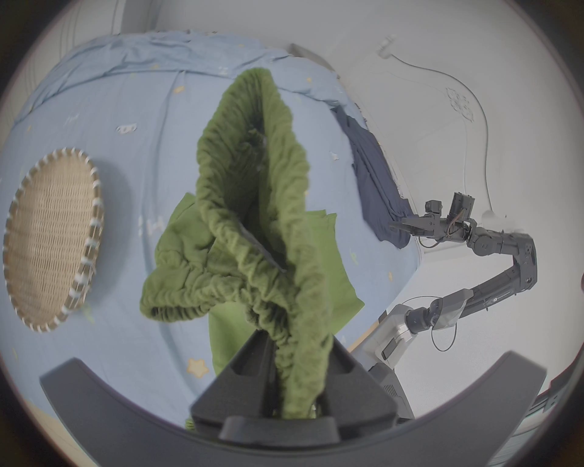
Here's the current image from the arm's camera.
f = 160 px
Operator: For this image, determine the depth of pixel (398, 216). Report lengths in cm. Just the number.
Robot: 65.0
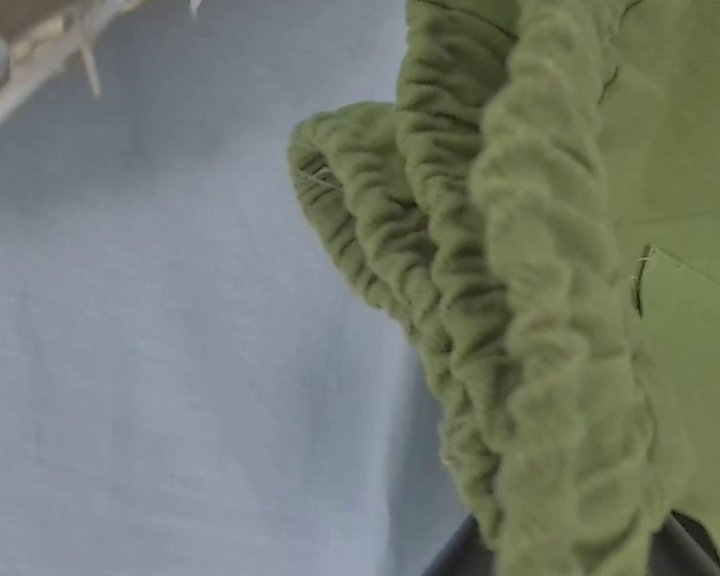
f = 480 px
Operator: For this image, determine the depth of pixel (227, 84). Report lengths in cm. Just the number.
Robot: 12.9
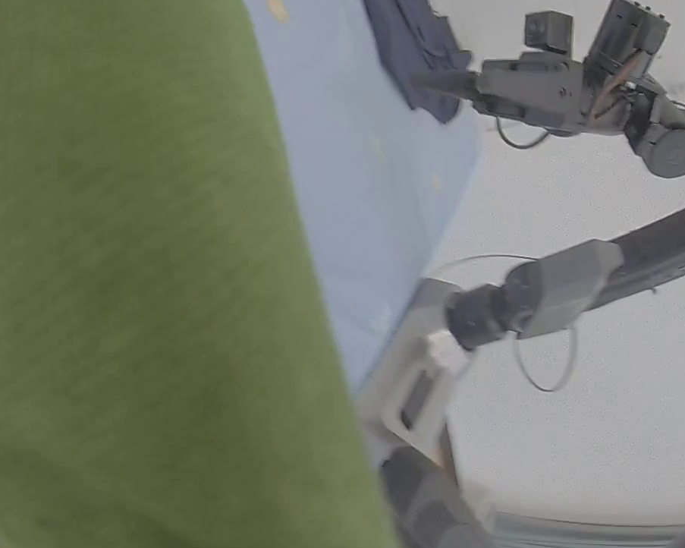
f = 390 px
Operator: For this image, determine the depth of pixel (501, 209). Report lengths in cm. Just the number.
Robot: 117.6
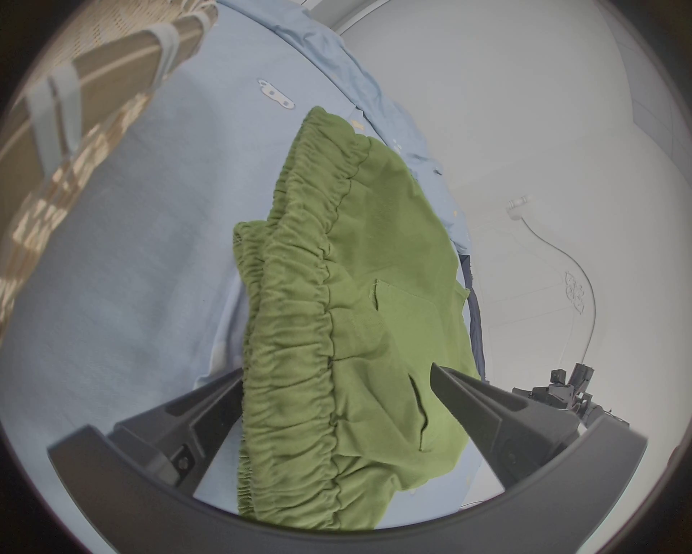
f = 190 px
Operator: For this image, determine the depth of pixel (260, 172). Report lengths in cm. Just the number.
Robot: 10.4
